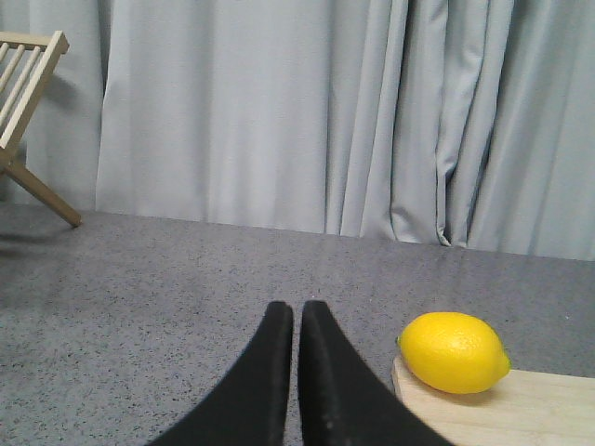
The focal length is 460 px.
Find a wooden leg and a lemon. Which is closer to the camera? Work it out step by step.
Wooden leg: pixel (15, 169), depth ≈ 53.1 cm
Lemon: pixel (451, 350), depth ≈ 37.7 cm
Depths: 37.7 < 53.1
Closer to the camera: lemon
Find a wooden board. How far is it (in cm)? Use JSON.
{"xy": [532, 409], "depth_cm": 39.3}
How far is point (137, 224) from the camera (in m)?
0.724
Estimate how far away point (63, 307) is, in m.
0.501
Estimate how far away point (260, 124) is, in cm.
70.8
